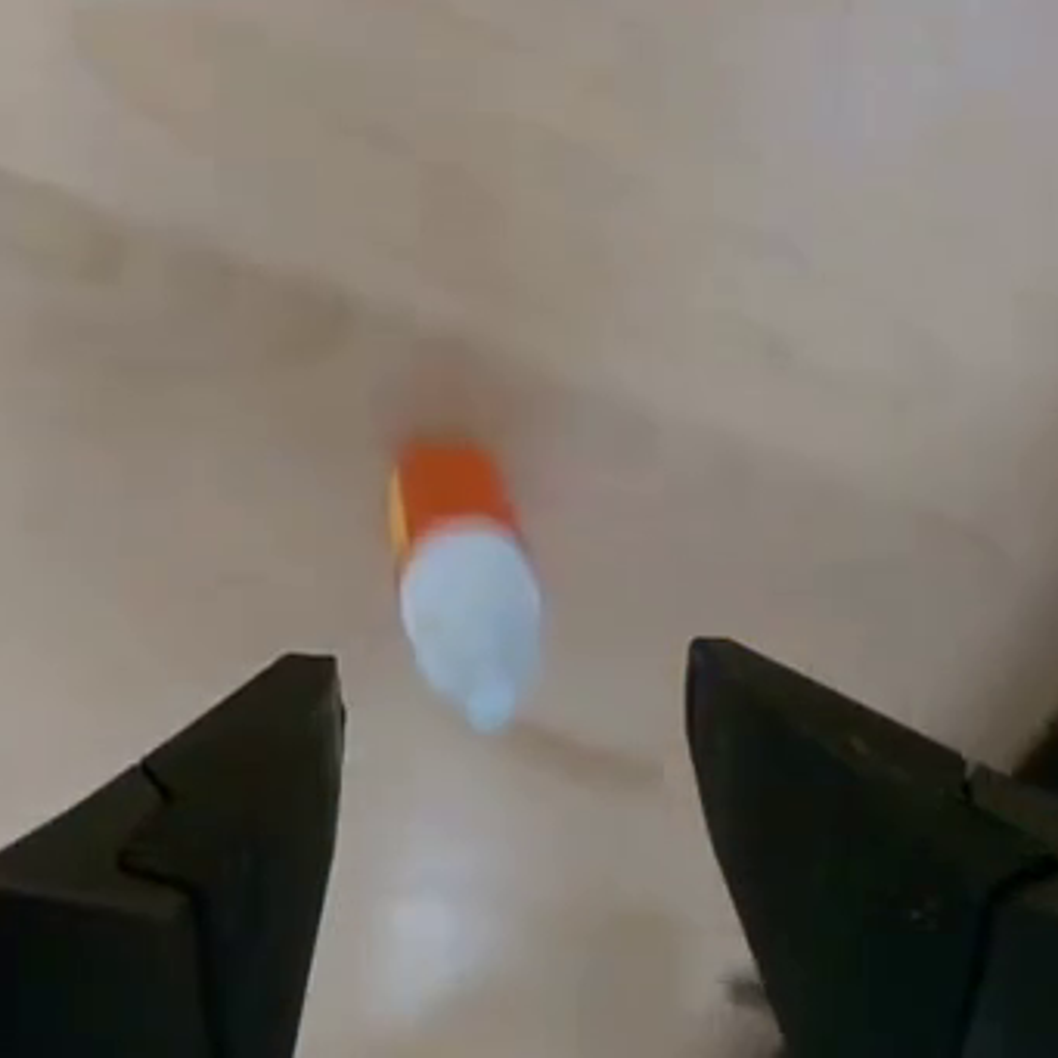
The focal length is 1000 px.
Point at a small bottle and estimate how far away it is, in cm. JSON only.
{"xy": [466, 578], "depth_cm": 12.4}
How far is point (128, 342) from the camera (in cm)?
13.6
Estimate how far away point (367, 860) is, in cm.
17.7
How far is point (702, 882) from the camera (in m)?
0.18
